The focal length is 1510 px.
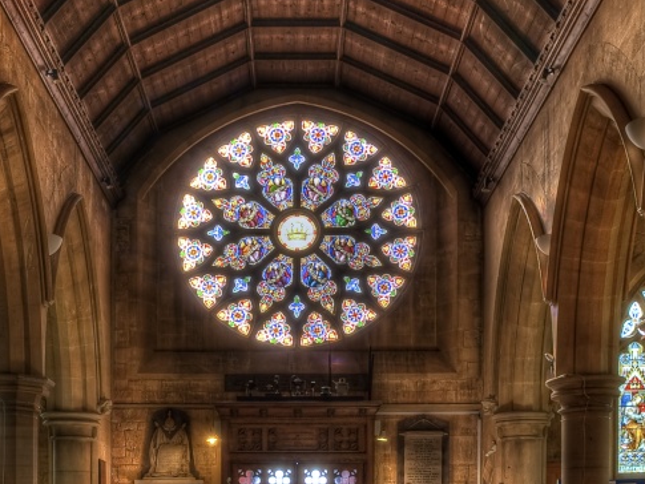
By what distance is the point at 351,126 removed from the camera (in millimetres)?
23727

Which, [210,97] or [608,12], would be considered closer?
[608,12]

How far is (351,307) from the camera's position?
2330cm

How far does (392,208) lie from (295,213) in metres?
1.51

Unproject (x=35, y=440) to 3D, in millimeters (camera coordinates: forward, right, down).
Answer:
(17200, -3265, 2259)

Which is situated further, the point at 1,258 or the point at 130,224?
the point at 130,224

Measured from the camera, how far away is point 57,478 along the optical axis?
20.5 meters

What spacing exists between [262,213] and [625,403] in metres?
6.19

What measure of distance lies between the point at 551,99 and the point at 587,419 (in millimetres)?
3664

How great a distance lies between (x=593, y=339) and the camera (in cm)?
1623

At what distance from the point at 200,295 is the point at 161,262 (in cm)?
79

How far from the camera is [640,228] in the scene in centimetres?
1946

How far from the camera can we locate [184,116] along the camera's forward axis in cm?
2350

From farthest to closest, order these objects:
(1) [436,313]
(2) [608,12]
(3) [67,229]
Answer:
1. (1) [436,313]
2. (3) [67,229]
3. (2) [608,12]

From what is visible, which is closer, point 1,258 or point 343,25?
point 1,258

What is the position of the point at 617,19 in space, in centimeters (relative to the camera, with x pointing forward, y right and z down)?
(1383, 269, -203)

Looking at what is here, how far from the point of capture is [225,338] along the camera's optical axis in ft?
75.7

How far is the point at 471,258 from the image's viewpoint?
23.0 metres

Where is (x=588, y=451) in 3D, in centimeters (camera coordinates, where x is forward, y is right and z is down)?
(1609, 279, 220)

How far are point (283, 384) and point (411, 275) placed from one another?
2.60 m

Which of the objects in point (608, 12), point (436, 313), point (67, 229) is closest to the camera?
point (608, 12)

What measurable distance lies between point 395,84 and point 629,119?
934 cm

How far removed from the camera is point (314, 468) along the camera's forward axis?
22203 millimetres
